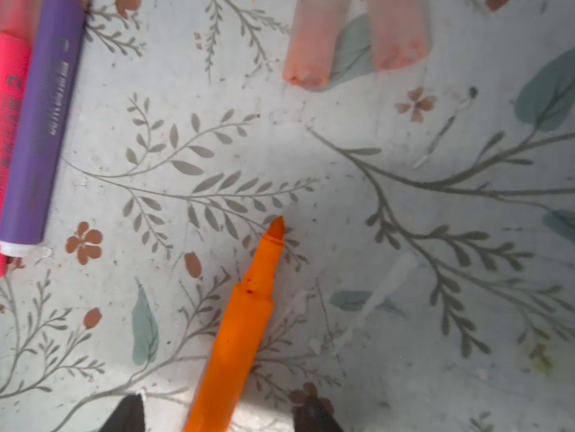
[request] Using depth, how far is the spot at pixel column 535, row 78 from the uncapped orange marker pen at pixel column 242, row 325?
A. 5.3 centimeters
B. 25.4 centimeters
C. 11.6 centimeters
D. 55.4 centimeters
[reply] C
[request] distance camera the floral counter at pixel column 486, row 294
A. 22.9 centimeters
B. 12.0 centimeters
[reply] B
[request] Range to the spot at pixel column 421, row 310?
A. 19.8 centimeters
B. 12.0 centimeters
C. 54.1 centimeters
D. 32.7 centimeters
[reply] B
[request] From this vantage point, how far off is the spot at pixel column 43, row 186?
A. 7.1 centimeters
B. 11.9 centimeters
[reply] B
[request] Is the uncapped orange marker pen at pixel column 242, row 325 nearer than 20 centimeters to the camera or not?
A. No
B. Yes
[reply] B
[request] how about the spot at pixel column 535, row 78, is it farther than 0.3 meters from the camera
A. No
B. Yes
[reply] A
